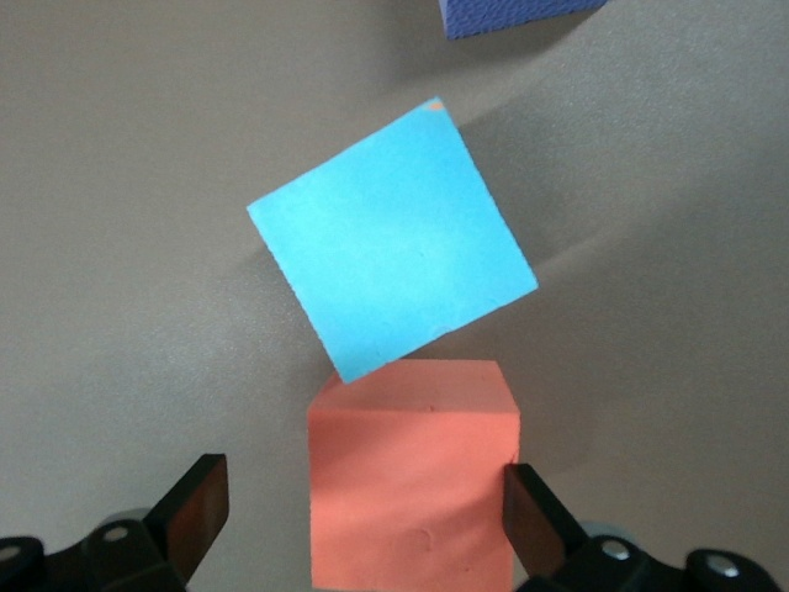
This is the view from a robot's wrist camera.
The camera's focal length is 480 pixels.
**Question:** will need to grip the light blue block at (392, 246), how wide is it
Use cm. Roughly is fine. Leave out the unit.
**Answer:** 6

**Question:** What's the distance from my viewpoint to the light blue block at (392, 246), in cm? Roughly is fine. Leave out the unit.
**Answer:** 13

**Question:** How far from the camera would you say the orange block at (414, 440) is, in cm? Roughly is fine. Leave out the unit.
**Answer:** 14

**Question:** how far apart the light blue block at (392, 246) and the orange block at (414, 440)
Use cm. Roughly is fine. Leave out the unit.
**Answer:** 6

